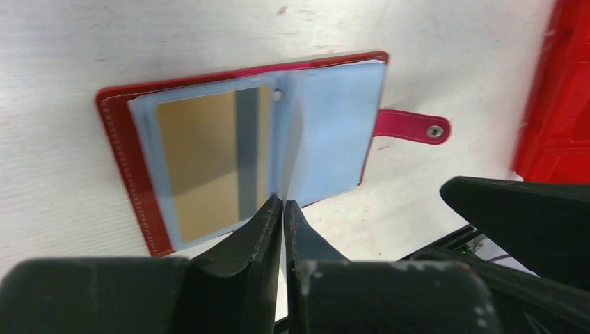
Prompt: Before grasping the tan credit card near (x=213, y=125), should you move the gripper right? Return a boolean.
Response: false

Prompt: In gripper-forward terms, how far away is the tan credit card from the tips?
Response: About 1 in, forward only.

